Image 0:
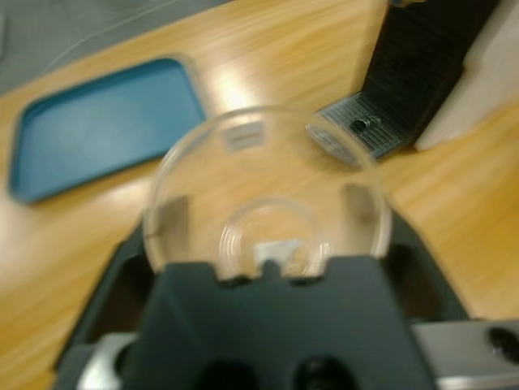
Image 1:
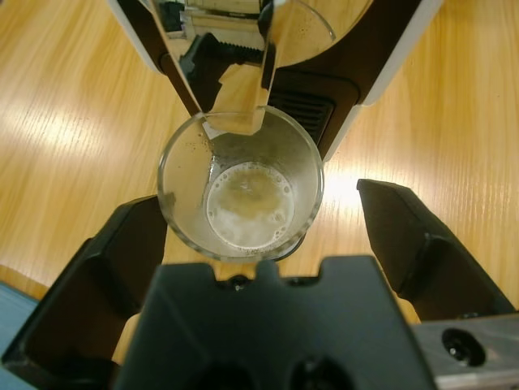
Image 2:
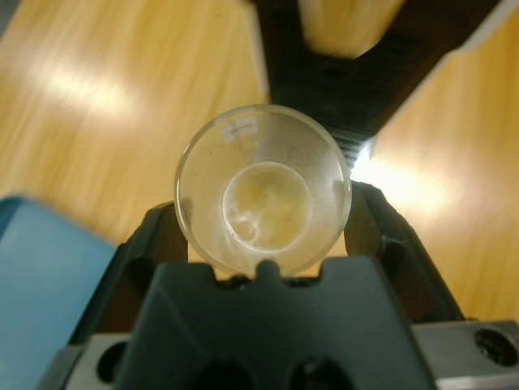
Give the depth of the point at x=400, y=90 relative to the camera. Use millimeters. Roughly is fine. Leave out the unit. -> 127
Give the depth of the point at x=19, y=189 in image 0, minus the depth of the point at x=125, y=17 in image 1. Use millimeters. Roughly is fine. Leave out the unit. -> 197
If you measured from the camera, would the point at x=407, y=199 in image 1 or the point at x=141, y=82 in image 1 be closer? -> point at x=407, y=199 in image 1
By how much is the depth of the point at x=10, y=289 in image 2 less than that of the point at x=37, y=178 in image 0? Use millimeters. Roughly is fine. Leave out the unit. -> 64
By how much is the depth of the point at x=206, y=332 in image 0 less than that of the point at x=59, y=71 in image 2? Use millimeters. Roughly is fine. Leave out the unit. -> 191
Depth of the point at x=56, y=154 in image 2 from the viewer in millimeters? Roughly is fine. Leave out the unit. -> 225
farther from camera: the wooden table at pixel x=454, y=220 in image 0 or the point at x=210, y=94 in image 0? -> point at x=210, y=94 in image 0
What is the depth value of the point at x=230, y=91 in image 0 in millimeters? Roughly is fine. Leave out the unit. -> 321
